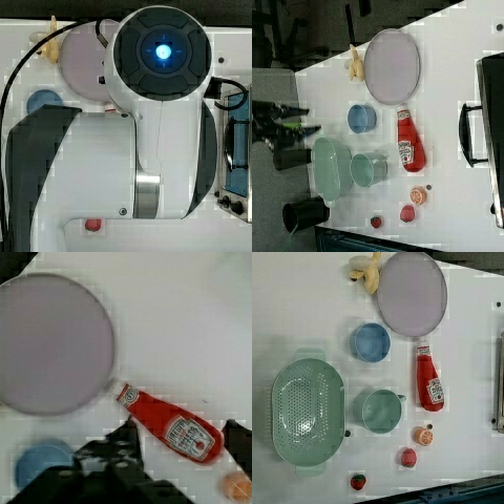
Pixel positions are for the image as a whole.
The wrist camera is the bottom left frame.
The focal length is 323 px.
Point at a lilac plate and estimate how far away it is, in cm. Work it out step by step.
Position in the image: (43, 342)
Endpoints: (43, 273), (43, 415)
Apparent span = 415 - 273 = 142 px
True span ≈ 24.0 cm
Depth = focal length · true span / apparent span = 323 · 24.0 / 142 = 54.6 cm
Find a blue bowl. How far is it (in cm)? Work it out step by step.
Position in the image: (40, 461)
Endpoints: (13, 473), (69, 445)
Apparent span = √((69 - 13)² + (473 - 445)²) = 63 px
True span ≈ 10.3 cm
Depth = focal length · true span / apparent span = 323 · 10.3 / 63 = 52.8 cm
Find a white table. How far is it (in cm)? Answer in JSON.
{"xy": [218, 331], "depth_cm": 59.0}
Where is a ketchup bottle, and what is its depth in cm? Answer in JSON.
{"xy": [171, 427], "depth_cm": 51.9}
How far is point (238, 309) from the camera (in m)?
0.593
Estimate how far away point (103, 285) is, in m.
0.579
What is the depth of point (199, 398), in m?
0.583
